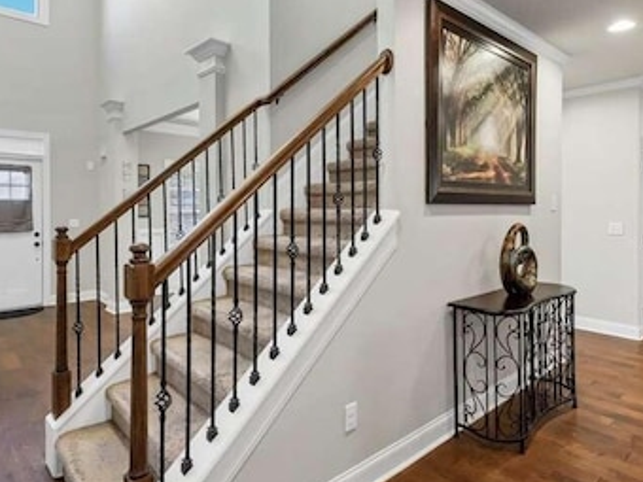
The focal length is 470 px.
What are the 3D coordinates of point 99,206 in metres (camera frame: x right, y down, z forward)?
(-3.10, -0.51, 6.52)

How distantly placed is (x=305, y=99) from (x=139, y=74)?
306 cm

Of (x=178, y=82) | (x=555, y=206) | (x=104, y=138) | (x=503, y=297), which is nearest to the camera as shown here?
(x=503, y=297)

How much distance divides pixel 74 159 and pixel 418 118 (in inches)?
219

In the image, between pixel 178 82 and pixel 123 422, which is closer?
pixel 123 422

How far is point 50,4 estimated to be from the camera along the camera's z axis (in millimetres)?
6168

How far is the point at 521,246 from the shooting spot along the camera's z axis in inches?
119

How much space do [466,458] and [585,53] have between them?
319 cm

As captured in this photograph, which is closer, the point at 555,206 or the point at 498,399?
the point at 498,399

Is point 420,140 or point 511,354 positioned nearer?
point 420,140

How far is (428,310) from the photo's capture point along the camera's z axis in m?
2.60

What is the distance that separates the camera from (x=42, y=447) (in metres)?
2.68

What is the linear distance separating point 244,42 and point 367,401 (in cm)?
308

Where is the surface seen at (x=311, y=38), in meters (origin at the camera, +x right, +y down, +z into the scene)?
(-0.08, -1.60, 3.57)

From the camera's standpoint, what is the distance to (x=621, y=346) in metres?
4.51

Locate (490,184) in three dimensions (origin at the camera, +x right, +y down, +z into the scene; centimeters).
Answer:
(106, -37, 296)

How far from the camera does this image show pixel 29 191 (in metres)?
6.05

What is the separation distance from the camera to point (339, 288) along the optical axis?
82.3 inches

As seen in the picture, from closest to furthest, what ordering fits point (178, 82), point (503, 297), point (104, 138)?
1. point (503, 297)
2. point (178, 82)
3. point (104, 138)

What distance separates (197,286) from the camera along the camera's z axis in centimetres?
309

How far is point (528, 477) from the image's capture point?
2444 mm

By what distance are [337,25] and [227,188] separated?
1.69 metres

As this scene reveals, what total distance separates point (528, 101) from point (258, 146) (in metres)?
1.99
